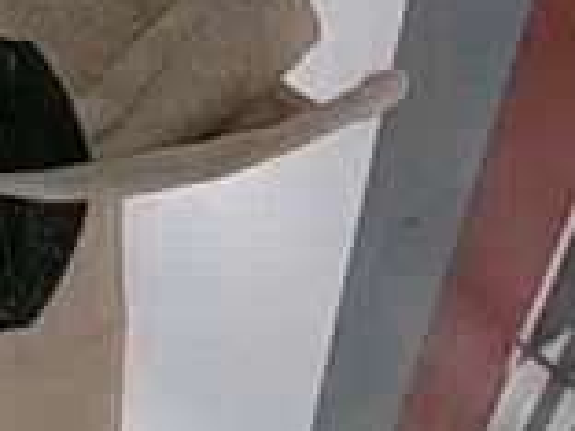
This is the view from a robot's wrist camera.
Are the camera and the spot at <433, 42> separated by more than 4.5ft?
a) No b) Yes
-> b)
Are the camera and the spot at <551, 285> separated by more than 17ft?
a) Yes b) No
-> b)
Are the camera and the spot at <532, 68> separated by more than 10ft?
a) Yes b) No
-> b)
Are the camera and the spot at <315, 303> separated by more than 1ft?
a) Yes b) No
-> a)
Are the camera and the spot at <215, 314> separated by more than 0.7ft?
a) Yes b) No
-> a)
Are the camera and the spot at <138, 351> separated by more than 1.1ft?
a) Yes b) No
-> a)
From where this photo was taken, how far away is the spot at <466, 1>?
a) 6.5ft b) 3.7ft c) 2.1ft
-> a)
